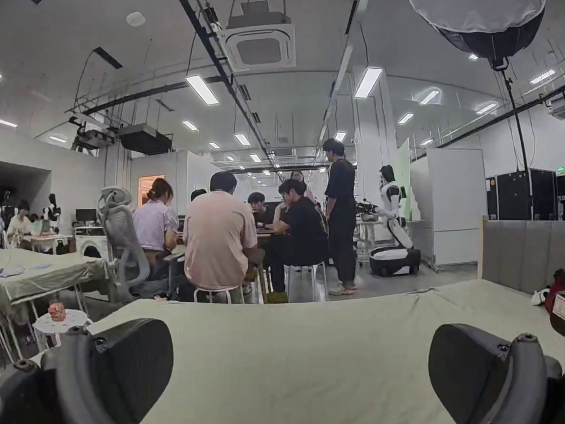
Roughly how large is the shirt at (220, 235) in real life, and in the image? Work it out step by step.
Physical size ≈ 65.8 cm
Opposite edges: (220, 190), (220, 289)
Size in pixels = 289 - 190 = 99 px
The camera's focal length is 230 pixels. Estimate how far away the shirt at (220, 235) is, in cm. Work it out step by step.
Distance from the camera = focal length · physical size / size in pixels = 230 · 65.8 / 99 = 152.9 cm
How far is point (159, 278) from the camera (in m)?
1.526
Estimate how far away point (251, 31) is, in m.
2.388
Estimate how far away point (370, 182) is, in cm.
592.2
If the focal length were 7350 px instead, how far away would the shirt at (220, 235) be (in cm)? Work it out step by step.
Distance from the camera = focal length · physical size / size in pixels = 7350 · 65.8 / 99 = 4885.2 cm
